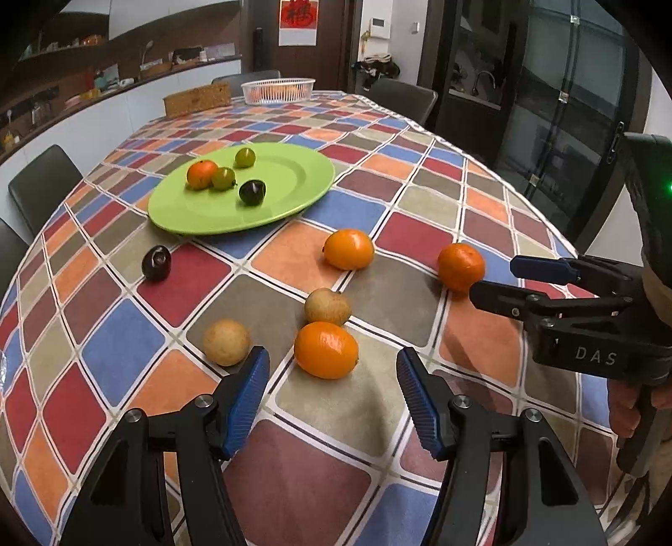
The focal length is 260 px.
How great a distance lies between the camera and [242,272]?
192mm

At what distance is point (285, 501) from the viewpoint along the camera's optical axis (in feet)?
0.310

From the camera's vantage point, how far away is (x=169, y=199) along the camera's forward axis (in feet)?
0.787

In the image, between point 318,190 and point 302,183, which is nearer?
point 318,190

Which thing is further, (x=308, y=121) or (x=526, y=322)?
(x=308, y=121)

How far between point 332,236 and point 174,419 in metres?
0.156

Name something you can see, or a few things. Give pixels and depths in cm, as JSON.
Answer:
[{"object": "wicker box", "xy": [197, 99], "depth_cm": 64.6}, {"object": "white basket", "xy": [278, 90], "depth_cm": 63.0}, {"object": "green plate", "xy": [290, 185], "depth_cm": 27.3}, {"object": "dark plum", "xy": [156, 262], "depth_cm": 17.0}]

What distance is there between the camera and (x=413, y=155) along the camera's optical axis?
1.282 feet

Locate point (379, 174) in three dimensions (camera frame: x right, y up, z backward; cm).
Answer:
(6.1, 14.7, -31.8)

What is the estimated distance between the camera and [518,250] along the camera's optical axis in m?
0.240

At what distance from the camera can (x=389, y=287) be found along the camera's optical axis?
19.1 cm

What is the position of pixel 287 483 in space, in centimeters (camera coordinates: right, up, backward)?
(-2.3, -10.0, -10.1)

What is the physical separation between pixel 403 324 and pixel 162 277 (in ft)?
0.623

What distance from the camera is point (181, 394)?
0.414ft

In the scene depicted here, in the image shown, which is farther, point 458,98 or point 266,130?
point 458,98

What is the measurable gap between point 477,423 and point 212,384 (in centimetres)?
13.7

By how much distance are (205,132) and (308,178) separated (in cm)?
39.9

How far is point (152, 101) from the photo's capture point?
1.152m
